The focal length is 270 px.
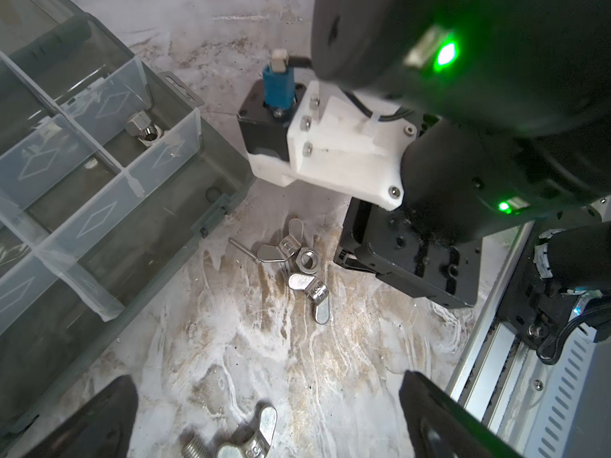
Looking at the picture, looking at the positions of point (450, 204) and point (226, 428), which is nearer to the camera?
point (450, 204)

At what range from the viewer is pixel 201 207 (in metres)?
0.249

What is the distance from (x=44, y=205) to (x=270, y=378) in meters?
0.242

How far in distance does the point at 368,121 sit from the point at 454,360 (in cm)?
25.8

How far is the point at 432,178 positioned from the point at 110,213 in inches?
8.76

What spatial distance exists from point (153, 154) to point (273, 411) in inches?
8.56

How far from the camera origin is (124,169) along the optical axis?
17.9cm

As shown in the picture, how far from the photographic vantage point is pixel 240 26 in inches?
12.39

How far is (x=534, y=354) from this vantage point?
31.9 centimetres

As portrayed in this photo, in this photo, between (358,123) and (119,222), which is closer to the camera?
(358,123)

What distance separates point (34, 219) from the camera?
0.201 m

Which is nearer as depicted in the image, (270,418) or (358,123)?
(358,123)

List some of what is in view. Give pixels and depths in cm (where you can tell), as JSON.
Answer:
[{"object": "capped nut", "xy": [141, 129], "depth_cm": 24.3}, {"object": "winged nut", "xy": [257, 451]}, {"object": "threaded screw", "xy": [196, 453]}]

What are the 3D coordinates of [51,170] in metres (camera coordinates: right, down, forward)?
(-0.209, -0.046, 0.199)

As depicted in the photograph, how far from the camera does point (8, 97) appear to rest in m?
0.197

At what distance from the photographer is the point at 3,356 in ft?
0.576

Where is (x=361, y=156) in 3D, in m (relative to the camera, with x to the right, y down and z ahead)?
(0.028, -0.035, 0.147)

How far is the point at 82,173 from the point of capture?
0.730 ft
